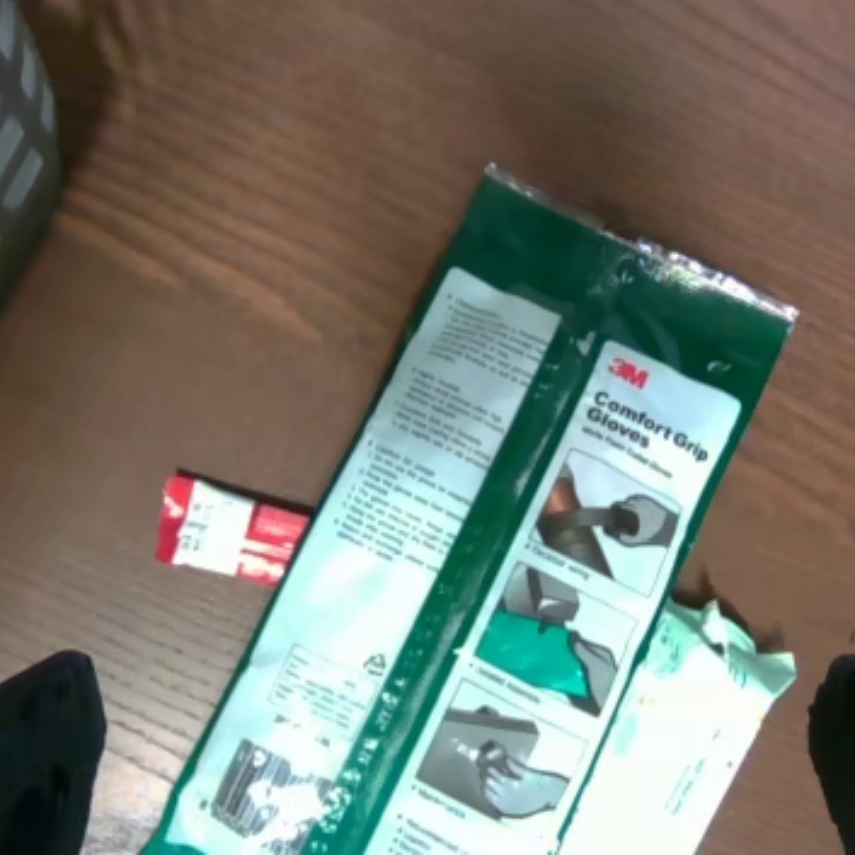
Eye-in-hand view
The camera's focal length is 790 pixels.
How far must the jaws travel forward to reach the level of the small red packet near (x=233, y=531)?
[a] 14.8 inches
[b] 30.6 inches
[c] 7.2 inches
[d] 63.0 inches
c
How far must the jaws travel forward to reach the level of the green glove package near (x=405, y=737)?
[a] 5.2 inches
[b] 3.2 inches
a
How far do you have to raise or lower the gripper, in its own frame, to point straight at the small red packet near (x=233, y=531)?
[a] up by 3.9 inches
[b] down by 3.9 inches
b
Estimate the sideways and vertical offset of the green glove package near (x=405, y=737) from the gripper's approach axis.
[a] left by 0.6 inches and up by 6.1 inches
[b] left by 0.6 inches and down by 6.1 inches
b
